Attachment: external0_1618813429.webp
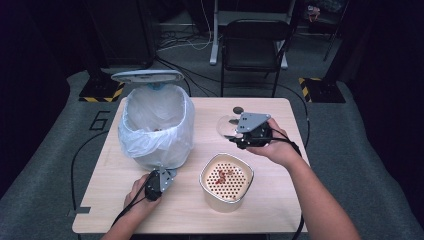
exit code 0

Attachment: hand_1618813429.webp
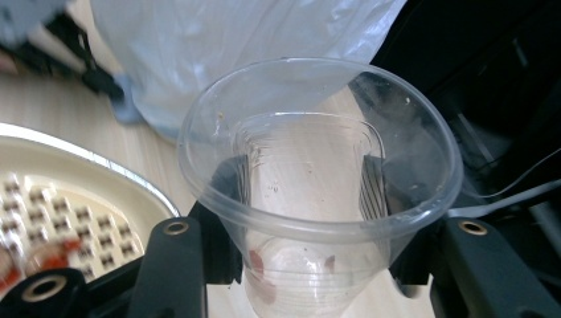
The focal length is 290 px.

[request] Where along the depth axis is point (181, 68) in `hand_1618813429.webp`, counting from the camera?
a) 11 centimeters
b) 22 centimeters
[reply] b) 22 centimeters
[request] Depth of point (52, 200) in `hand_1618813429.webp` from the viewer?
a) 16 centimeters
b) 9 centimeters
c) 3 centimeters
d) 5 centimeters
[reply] a) 16 centimeters
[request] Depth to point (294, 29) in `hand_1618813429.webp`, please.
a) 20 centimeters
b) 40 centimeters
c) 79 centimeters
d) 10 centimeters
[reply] a) 20 centimeters
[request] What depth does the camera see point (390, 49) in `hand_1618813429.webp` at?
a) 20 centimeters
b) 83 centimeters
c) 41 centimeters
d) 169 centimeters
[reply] d) 169 centimeters
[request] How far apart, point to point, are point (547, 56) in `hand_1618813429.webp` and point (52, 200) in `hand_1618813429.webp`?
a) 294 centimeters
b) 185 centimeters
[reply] b) 185 centimeters
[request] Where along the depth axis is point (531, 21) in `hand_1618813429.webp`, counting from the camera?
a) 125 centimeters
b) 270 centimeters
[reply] a) 125 centimeters
